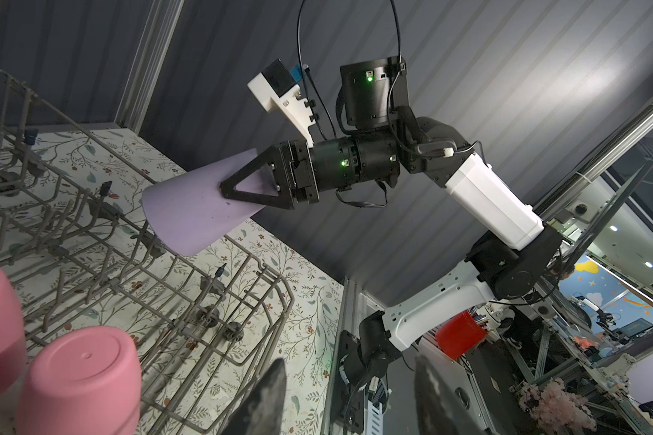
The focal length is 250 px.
Prompt: What forward advance puts the fingertips level with the pink cup seen at (82, 388) (centimetres)?
Response: 5.7 cm

Prompt: Would you need to slide right to line up with the pink cup seen at (82, 388)?
Response: no

Prompt: on the wrist cam picture how far up or down is the pink cup seen at (82, 388) from where the fingers aim
Report lengths in centimetres.
Response: 9.5 cm down

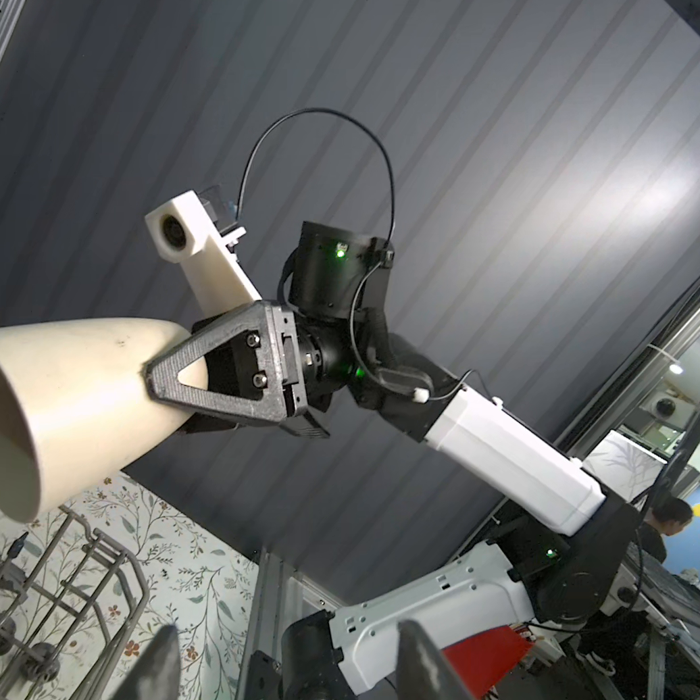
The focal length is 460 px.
Prompt: What forward advance puts the fingertips level with the beige cup (centimetres)?
Response: 9.7 cm

Prompt: Would you need to slide right to line up with the beige cup?
Response: no

